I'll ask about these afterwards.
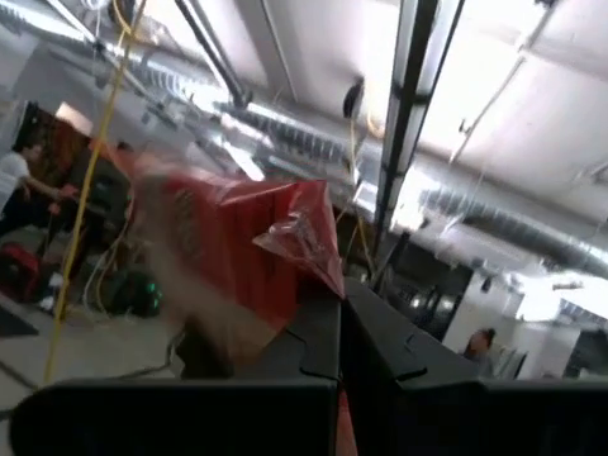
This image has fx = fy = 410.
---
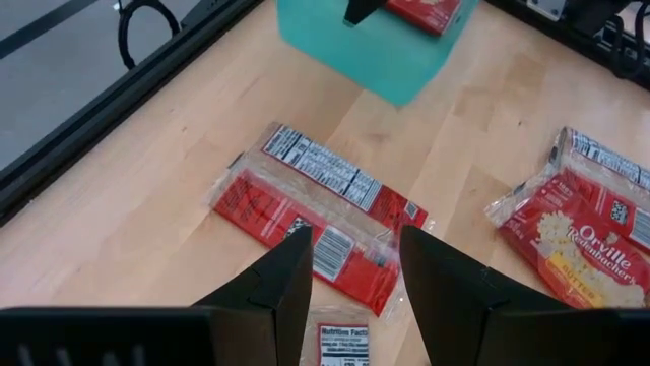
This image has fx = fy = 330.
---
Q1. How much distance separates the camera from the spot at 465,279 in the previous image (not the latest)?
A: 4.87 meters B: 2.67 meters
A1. A

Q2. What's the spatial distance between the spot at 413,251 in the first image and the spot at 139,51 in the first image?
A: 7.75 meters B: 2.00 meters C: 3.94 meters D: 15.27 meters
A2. C

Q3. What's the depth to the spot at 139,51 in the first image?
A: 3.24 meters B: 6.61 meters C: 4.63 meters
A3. C

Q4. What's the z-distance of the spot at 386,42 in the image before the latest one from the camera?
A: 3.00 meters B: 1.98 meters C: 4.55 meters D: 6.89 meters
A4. A

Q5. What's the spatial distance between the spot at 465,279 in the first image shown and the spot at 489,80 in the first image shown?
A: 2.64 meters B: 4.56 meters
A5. A

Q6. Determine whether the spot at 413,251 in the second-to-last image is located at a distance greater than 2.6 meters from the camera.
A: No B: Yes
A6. B

